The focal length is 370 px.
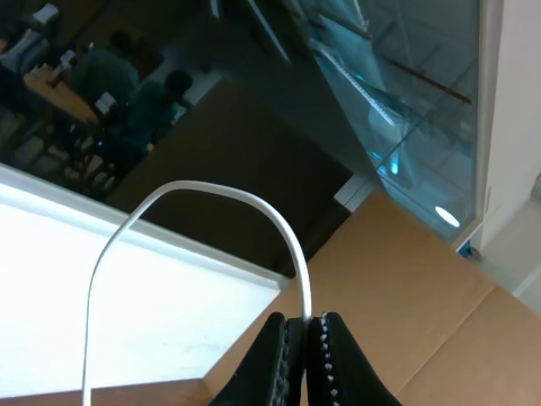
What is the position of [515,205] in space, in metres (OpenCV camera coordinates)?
(1.981, 0.023, 2.767)

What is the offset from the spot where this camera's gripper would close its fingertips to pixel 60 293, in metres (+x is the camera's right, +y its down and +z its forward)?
(-0.339, 0.110, 0.516)

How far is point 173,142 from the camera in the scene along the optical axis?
78.6 cm

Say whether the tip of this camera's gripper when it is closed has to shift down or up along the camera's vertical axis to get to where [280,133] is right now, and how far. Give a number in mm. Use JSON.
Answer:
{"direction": "up", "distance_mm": 212}

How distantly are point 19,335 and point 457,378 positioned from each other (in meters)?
0.88

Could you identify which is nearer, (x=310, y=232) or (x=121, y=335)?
(x=121, y=335)

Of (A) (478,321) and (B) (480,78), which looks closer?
(A) (478,321)

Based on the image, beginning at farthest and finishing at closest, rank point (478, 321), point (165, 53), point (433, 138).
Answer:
1. point (433, 138)
2. point (478, 321)
3. point (165, 53)

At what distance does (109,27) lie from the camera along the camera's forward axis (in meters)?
0.61

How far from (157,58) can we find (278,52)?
0.898 feet

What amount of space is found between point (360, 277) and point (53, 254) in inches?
28.27

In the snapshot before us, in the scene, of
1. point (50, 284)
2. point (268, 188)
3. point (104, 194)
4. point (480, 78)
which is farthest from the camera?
point (480, 78)

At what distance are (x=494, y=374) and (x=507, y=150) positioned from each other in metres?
1.30

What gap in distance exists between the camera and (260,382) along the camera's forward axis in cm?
6.1

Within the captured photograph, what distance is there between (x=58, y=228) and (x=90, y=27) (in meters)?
0.31

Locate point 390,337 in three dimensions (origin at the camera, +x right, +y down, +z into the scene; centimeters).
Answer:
(30.7, 34.4, 90.6)

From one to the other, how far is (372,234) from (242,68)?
0.56 metres

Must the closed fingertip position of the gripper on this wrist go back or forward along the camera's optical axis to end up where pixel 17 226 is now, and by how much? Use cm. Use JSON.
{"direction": "forward", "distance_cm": 41.0}

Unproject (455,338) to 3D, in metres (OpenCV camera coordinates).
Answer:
(0.446, 0.327, 0.836)

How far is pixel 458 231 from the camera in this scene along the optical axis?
2.59 m

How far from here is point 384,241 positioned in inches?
38.88

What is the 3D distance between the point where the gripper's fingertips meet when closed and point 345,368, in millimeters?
32

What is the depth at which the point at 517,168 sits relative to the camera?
206.9 cm

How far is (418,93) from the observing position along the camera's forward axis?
5.601 ft

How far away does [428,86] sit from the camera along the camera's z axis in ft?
5.28

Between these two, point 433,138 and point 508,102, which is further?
point 433,138

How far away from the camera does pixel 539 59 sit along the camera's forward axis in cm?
121.8
